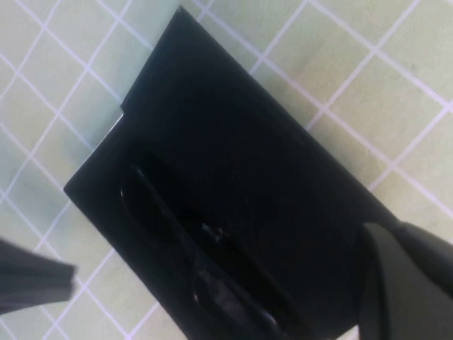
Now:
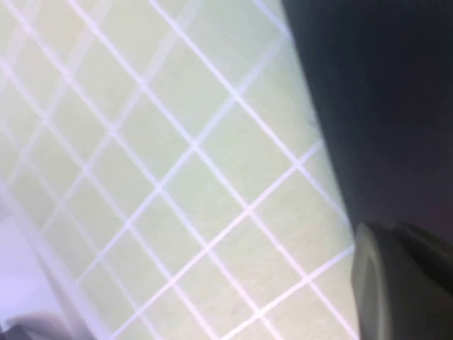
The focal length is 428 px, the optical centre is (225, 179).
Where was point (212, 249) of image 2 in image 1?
[60, 323]
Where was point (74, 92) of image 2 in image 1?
out of view
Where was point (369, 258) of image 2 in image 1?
on the gripper
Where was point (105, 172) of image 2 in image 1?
out of view
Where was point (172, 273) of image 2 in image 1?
out of view
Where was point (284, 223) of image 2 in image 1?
[111, 293]
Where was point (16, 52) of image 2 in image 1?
out of view
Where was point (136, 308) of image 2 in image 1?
out of view
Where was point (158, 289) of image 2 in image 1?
out of view
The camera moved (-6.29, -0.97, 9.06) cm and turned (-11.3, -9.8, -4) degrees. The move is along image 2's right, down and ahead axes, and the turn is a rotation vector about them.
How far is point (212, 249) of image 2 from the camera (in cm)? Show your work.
Match in image 1: (60, 323)
Lens distortion: small
Without the rotation = (60, 323) rotated by (11.3, 9.8, 4) degrees = (139, 221)
Shift in x = 139 - 212 = -73 px
Pixels from centre = 139 - 225 = -86 px
Depth = (focal length × move right - pixels from centre × move ahead) / shift = (428 × (-6.29) - (-86) × 9.06) / (-73) = (-2692.12 - (-779.16)) / (-73) = -1912.96 / (-73) = 26.2 cm
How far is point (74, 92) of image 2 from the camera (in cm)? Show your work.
Match in image 1: out of view, so can't triangulate
Estimated depth ≈ 30.3 cm
